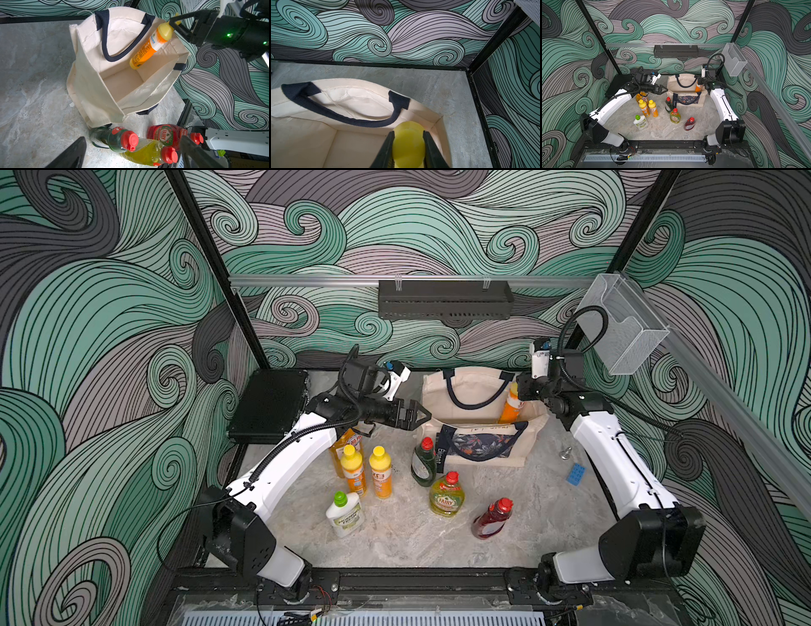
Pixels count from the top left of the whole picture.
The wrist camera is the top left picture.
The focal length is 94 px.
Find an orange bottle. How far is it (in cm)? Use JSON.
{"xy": [145, 53], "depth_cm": 35.1}
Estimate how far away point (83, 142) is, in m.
0.089
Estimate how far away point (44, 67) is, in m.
0.307
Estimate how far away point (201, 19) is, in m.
0.214
